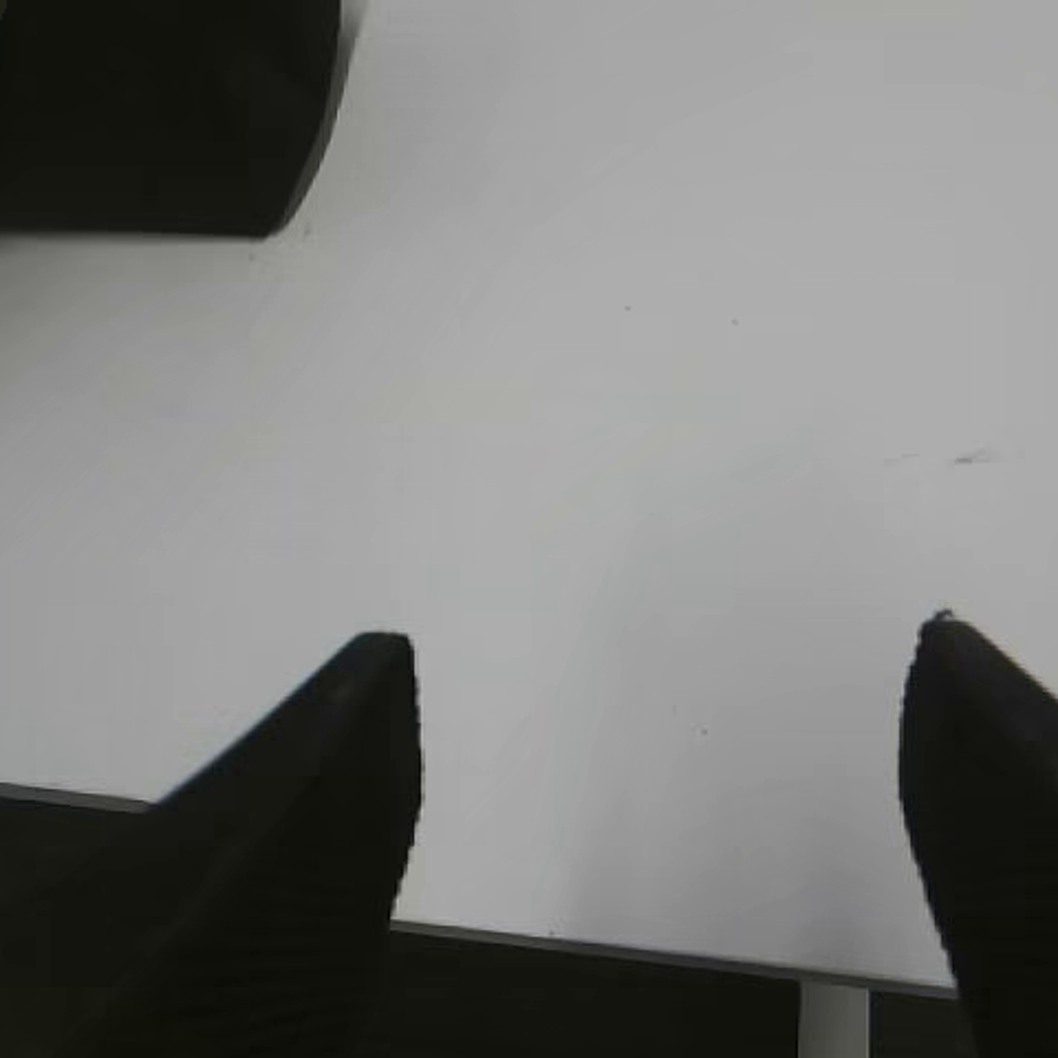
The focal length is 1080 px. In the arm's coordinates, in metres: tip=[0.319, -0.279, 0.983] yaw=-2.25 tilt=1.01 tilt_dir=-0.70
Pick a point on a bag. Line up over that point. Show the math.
Bag: pixel (146, 113)
Where the gripper would land: (632, 1003)
Gap right in the picture ~ -0.177 m
Gap up in the picture ~ 0.290 m
Picture right, in the arm's axes = (cos(yaw), sin(yaw)) = (cos(-2.25), sin(-2.25)) = (-0.628, -0.778)
Picture up, in the arm's axes = (-sin(yaw), cos(yaw)) = (0.778, -0.628)
Move = gap right * picture right + gap up * picture up = -0.177 * (-0.628, -0.778) + 0.290 * (0.778, -0.628) = (0.337, -0.044) m
Goal = tip + move = (0.319, -0.279) + (0.337, -0.044) = (0.656, -0.323) m
Distance to move = sqrt(0.337**2 + (-0.044)**2) = 0.340 m
Already lined up (within 0.02 m)? 0.340 >= 0.02, so no
